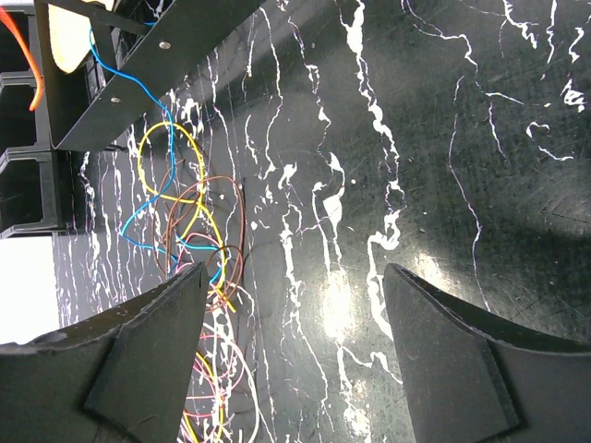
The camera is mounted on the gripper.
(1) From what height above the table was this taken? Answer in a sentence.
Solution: The lens's height over the table is 19.1 centimeters.
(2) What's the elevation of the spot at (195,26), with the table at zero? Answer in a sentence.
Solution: Measured up from the table, the spot at (195,26) is at 4.7 centimeters.
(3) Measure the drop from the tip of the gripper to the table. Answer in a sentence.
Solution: The fingertips are 8.2 centimeters off the table.
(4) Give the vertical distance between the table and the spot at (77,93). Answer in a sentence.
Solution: The spot at (77,93) is 3.8 centimeters above the table.
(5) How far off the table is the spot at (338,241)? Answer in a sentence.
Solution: The spot at (338,241) is 0.0 centimeters above the table.
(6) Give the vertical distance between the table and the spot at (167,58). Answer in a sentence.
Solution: The spot at (167,58) is 4.5 centimeters above the table.
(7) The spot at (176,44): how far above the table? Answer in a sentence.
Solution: Relative to the table, the height of the spot at (176,44) is 4.8 centimeters.
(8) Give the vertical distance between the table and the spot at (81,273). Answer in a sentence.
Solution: The spot at (81,273) is 0.0 centimeters above the table.
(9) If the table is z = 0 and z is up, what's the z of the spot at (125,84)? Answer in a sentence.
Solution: Measured up from the table, the spot at (125,84) is at 5.9 centimeters.
